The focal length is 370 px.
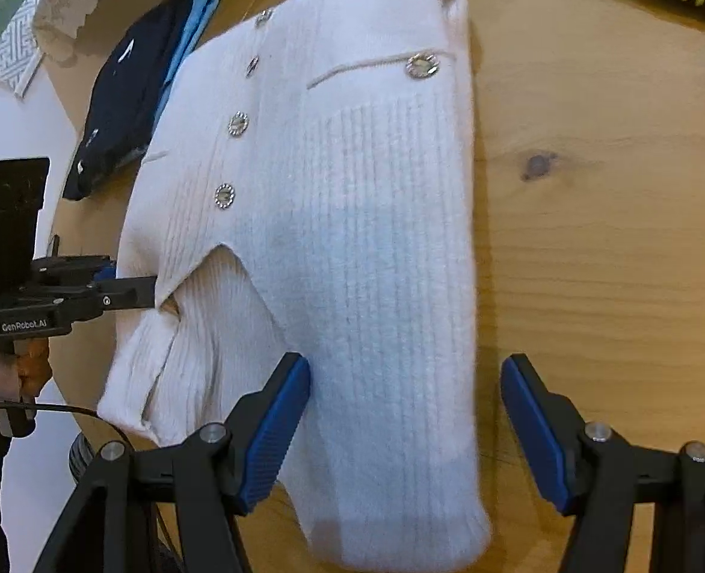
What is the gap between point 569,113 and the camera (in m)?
0.115

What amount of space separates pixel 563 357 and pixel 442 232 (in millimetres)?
58

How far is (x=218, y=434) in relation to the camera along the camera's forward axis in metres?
0.079

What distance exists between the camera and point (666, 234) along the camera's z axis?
0.089m

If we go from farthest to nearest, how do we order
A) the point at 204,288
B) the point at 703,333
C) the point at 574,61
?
the point at 204,288 → the point at 574,61 → the point at 703,333

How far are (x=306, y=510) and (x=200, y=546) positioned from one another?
0.299 feet

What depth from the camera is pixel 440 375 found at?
102 mm

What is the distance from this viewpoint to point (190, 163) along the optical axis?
0.584 ft

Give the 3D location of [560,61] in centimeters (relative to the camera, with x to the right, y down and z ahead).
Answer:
(8.8, -9.7, 12.0)

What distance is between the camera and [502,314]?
0.392 feet

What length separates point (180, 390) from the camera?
0.547 ft

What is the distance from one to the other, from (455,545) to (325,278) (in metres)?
0.100

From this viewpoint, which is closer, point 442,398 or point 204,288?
point 442,398

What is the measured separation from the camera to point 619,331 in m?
0.095

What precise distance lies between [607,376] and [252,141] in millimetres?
170

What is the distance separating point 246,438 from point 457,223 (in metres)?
0.080

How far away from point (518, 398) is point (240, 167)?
5.69 inches

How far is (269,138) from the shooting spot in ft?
0.490

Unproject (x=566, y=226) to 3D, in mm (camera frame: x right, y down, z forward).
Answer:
(72, -20, 109)

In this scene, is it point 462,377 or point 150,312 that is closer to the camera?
point 462,377

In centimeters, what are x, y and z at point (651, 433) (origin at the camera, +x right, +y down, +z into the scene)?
(9.3, 5.0, 8.4)

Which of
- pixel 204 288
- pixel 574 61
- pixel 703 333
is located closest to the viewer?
pixel 703 333

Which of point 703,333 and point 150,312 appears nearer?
point 703,333
